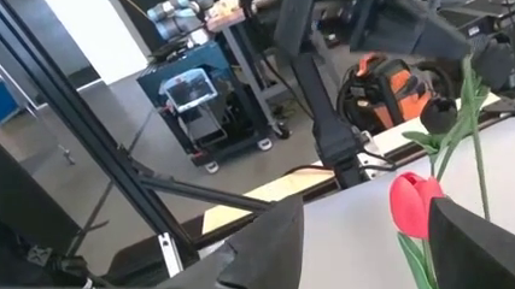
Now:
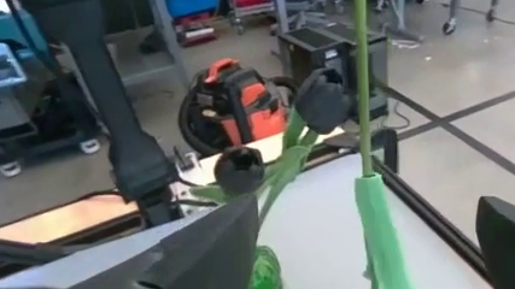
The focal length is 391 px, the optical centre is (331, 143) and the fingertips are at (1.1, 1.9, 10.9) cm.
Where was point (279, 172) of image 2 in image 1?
[455, 129]
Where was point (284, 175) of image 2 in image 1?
[459, 132]
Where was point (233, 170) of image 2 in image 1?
[437, 112]
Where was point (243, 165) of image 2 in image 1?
[443, 107]
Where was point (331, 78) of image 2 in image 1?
[500, 40]
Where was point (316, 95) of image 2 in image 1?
[489, 56]
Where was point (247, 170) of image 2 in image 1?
[448, 111]
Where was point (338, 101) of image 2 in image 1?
[507, 59]
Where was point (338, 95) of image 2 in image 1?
[507, 54]
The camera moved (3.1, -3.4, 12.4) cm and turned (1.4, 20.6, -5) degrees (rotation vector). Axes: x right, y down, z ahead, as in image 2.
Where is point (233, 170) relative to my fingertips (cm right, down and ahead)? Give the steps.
In image 1: (437, 112)
Lens distortion: small
Corrected for the turn = (437, 112) rotated by (-1.4, -20.6, 5) degrees = (296, 125)
Shift in x = 296 − 233 = 63 px
Pixels from centre = 296 − 331 = -35 px
Depth = (focal length × move right − pixels from centre × move ahead) / shift = (391 × 3.1 − (-35) × 12.4) / 63 = (1212.1 − (-434)) / 63 = 1646.1 / 63 = 26.1 cm
Right of the camera = (x − centre x) × depth / focal length = (233 − 331) × 26.1 / 391 = -6.5 cm
Down from the camera = (y − centre y) × depth / focal length = (170 − 143) × 26.1 / 391 = 1.8 cm
Offset = (right, down, depth) − fingertips = (-6.5, 1.8, 26.1) − (1.1, 1.9, 10.9) = (-7.6, -0.1, 15.2) cm
Between the fingers? no
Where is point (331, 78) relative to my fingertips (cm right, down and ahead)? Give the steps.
In image 1: (500, 40)
Lens distortion: small, but the shift is too small to rely on once the turn is undone
Depth by eye ≈ 30.4 cm
Right of the camera = (x − centre x) × depth / focal length = (331 − 331) × 30.4 / 391 = 0.0 cm
Down from the camera = (y − centre y) × depth / focal length = (78 − 143) × 30.4 / 391 = -5.1 cm
Offset = (right, down, depth) − fingertips = (0.0, -5.1, 30.4) − (1.1, 1.9, 10.9) = (-1.1, -7.0, 19.5) cm
Between the fingers? no
